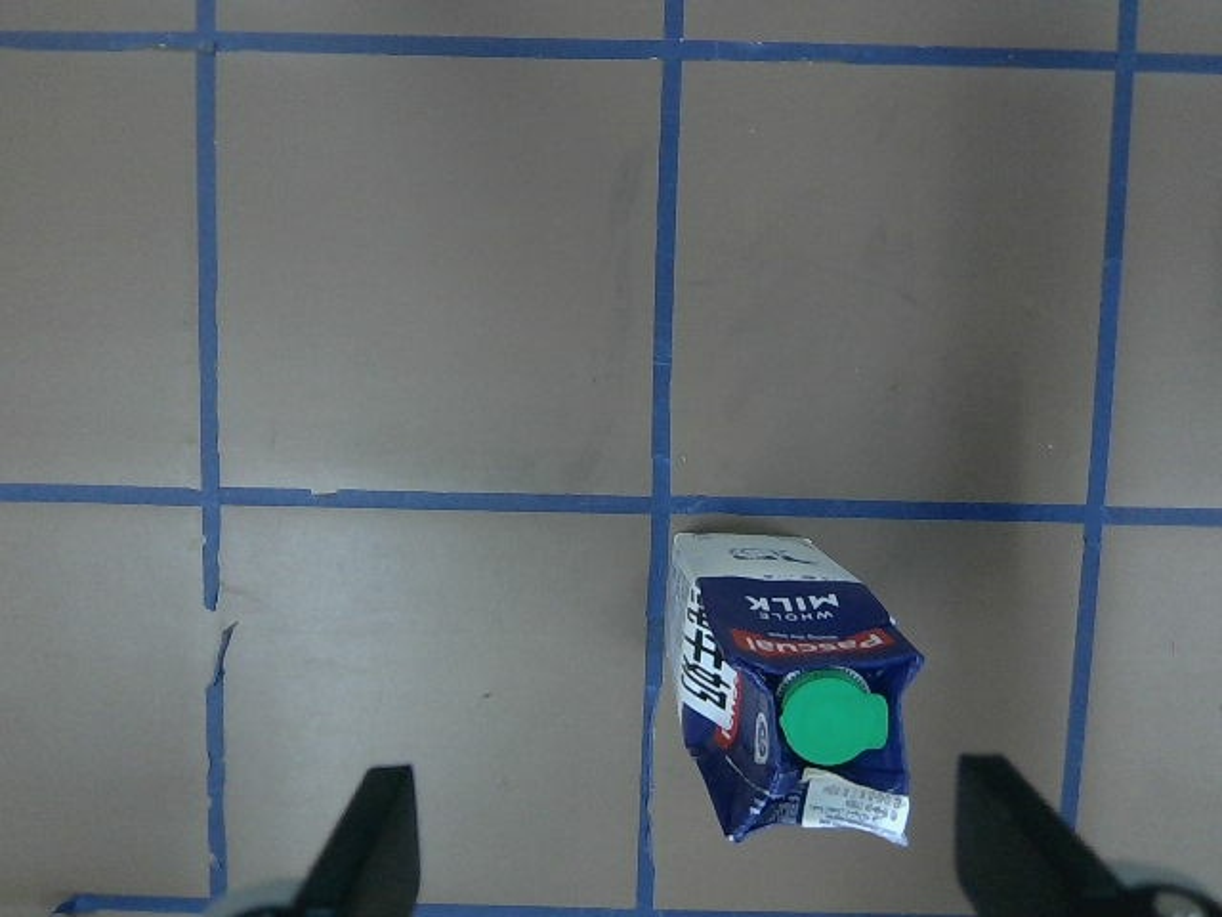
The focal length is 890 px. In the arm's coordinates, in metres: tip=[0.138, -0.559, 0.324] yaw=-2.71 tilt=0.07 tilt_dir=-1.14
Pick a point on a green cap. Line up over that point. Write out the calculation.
Green cap: at (833, 721)
Going straight down, the gripper lands at: (639, 542)
Gap right in the image ≈ 0.059 m
Gap up in the image ≈ -0.037 m
Image right, in the arm's axes = (cos(yaw), sin(yaw)) = (cos(-2.71), sin(-2.71)) = (-0.908, -0.418)
Image up, in the arm's axes = (-sin(yaw), cos(yaw)) = (0.418, -0.908)
Move = gap right · image right + gap up · image up = 0.059 · (-0.908, -0.418) + (-0.037) · (0.418, -0.908) = (-0.069, 0.009) m
Target = tip + move = (0.138, -0.559) + (-0.069, 0.009) = (0.069, -0.550) m
Distance to move = √((-0.069)² + 0.009²) = 0.070 m
Already lined up (within 0.02 m)? 0.070 ≥ 0.02, so no
